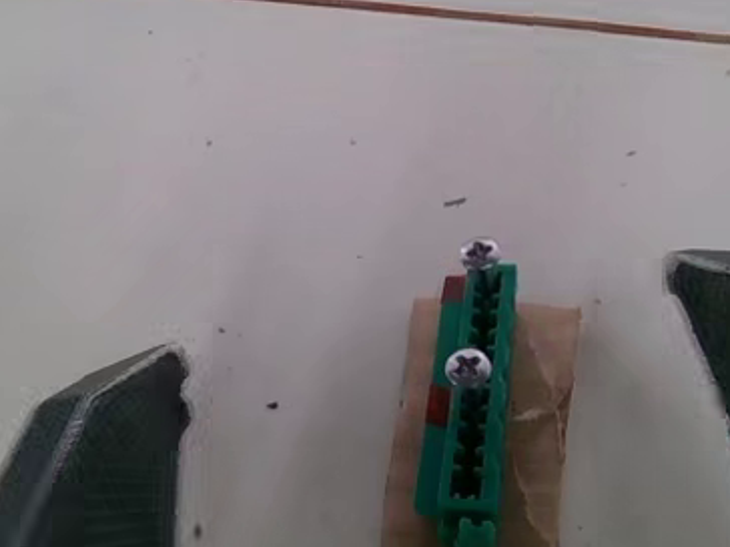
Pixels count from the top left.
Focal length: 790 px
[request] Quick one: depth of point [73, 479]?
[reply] 7 centimetres.
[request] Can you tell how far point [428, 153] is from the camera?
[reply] 16 centimetres.
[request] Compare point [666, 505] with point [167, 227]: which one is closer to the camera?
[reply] Point [666, 505].
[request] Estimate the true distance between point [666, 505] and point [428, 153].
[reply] 8 centimetres.
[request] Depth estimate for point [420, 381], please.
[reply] 12 centimetres.
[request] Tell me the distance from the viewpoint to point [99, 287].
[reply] 14 centimetres.
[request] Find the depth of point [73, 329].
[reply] 13 centimetres.
